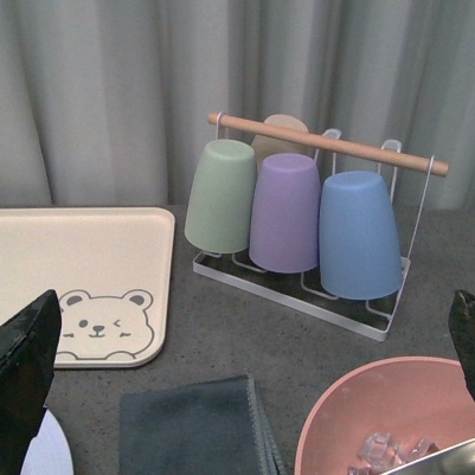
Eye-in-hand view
> If the end effector travels 270 millimetres straight along where it's pointed, does it stop short of the plate at column 47, row 457?
No
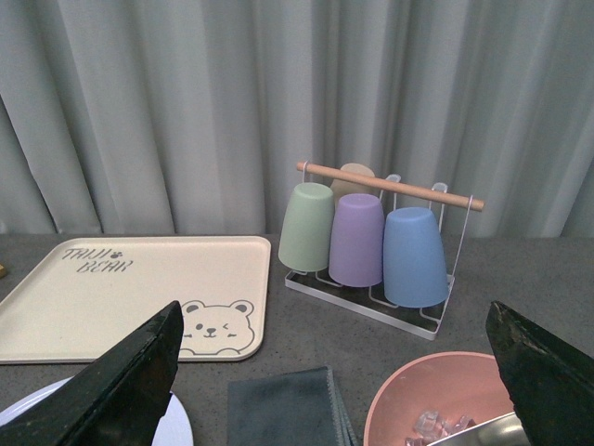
> If the end effector travels 80 millimetres straight along where it's pointed, does it stop short of the grey cloth at column 291, row 409?
Yes
